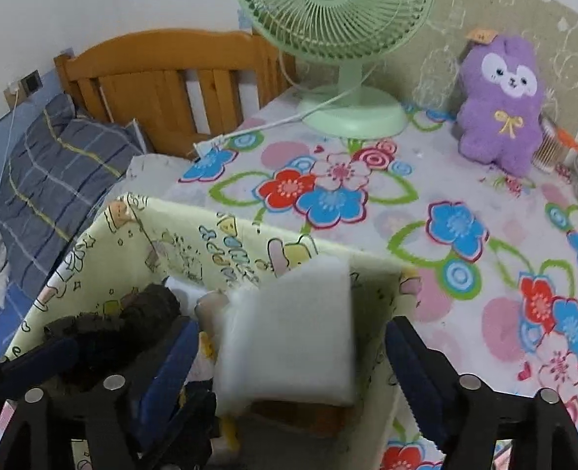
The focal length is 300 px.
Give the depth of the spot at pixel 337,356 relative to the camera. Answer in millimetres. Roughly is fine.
121 millimetres
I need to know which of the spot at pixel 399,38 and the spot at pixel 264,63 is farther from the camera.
the spot at pixel 264,63
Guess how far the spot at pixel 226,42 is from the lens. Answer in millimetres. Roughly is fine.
523 millimetres
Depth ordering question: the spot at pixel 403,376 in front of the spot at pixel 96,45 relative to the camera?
yes
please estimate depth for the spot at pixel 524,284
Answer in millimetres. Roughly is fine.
238 millimetres
